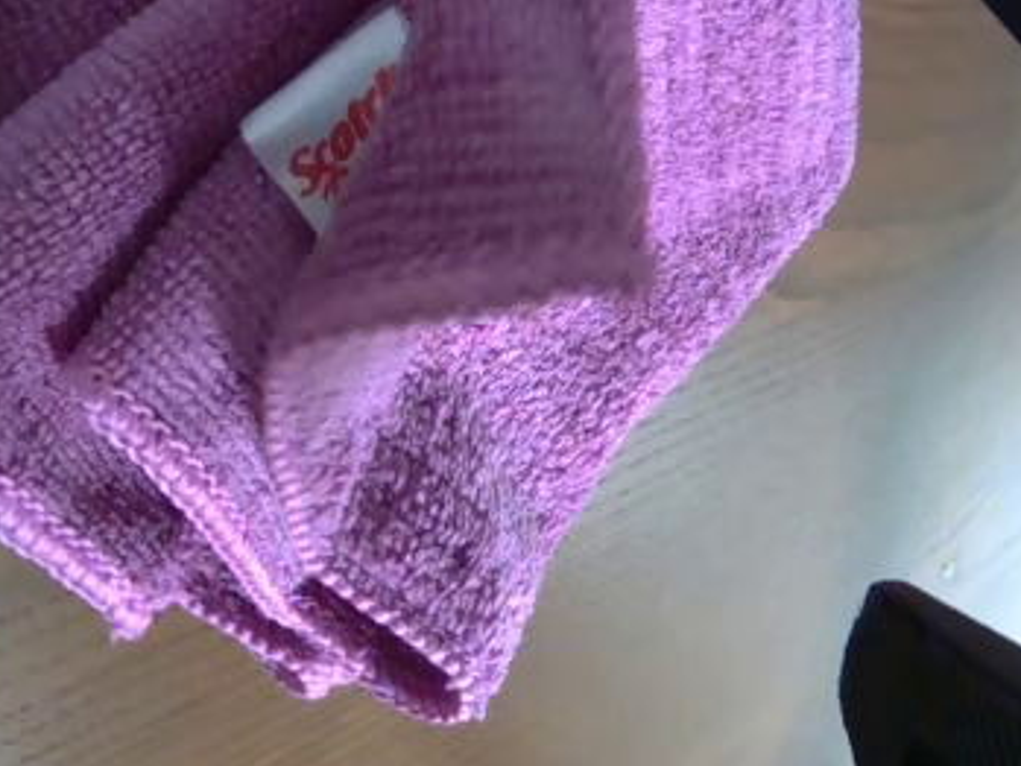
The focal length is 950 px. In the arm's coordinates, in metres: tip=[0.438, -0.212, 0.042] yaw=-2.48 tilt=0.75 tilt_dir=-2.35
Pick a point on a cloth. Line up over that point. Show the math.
Cloth: pixel (282, 425)
Where the gripper would land: (281, 540)
Offset right in the image ≈ 0.000 m
Offset up in the image ≈ 0.015 m
Image right, in the arm's axes = (cos(yaw), sin(yaw)) = (cos(-2.48), sin(-2.48)) = (-0.789, -0.614)
Image up, in the arm's axes = (-sin(yaw), cos(yaw)) = (0.614, -0.789)
Move = offset right · image right + offset up · image up = 0.000 · (-0.789, -0.614) + 0.015 · (0.614, -0.789) = (0.009, -0.012) m
Goal = tip + move = (0.438, -0.212) + (0.009, -0.012) = (0.447, -0.224) m
Length of the move = √(0.009² + (-0.012)²) = 0.015 m
Lined up already (within 0.02 m)? 0.015 < 0.02, so yes
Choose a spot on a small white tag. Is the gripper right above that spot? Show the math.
Small white tag: pixel (308, 130)
Where the gripper would land: (281, 540)
Offset right in the image ≈ 0.009 m
Offset up in the image ≈ 0.045 m
Image right, in the arm's axes = (cos(yaw), sin(yaw)) = (cos(-2.48), sin(-2.48)) = (-0.789, -0.614)
Image up, in the arm's axes = (-sin(yaw), cos(yaw)) = (0.614, -0.789)
Move = offset right · image right + offset up · image up = 0.009 · (-0.789, -0.614) + 0.045 · (0.614, -0.789) = (0.021, -0.041) m
Goal = tip + move = (0.438, -0.212) + (0.021, -0.041) = (0.459, -0.253) m
Length of the move = √(0.021² + (-0.041)²) = 0.046 m
Lined up (within 0.02 m)? 0.046 ≥ 0.02, so no
